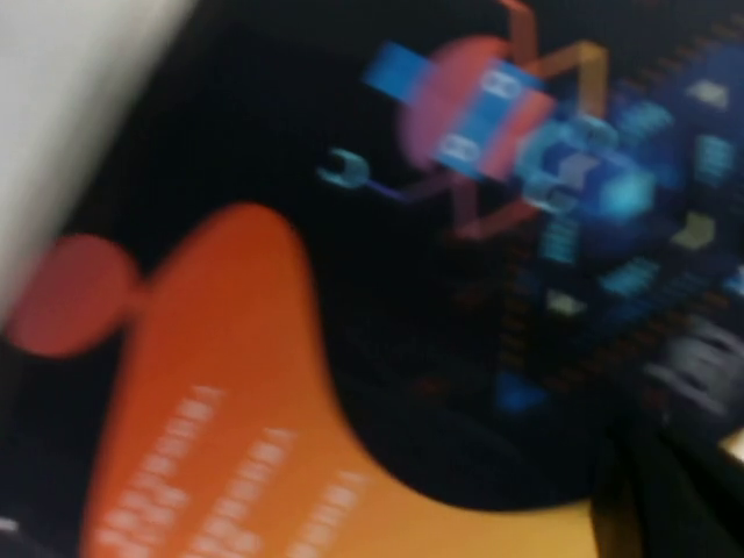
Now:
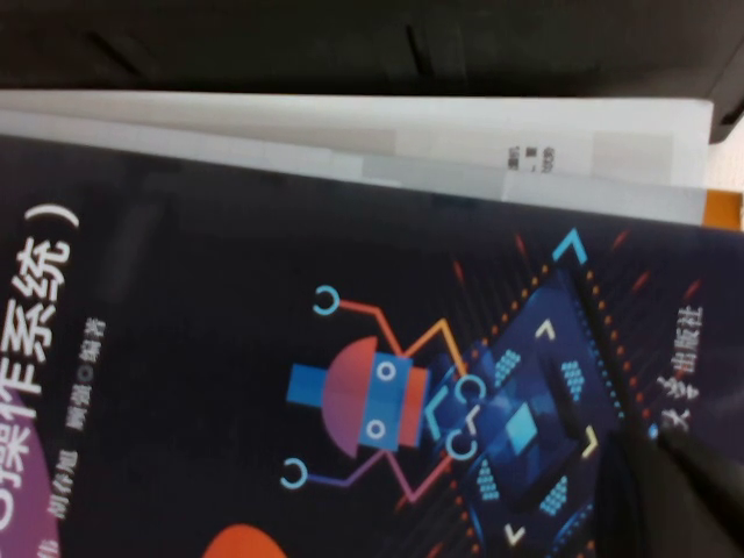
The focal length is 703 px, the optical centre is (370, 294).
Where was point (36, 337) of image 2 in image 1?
out of view
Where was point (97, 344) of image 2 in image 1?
out of view
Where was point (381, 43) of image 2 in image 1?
out of view
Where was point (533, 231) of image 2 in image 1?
out of view
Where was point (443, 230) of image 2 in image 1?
out of view
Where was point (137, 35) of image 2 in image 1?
out of view
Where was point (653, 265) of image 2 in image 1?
out of view
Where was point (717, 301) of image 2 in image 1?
out of view
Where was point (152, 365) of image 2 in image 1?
out of view
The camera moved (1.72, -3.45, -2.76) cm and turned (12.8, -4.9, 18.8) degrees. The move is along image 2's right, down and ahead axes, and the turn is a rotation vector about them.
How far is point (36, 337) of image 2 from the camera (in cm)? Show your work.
Match in image 1: out of view, so can't triangulate
Estimated depth ≈ 17.2 cm
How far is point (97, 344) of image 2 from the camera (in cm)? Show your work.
Match in image 1: out of view, so can't triangulate
Estimated depth ≈ 16.9 cm
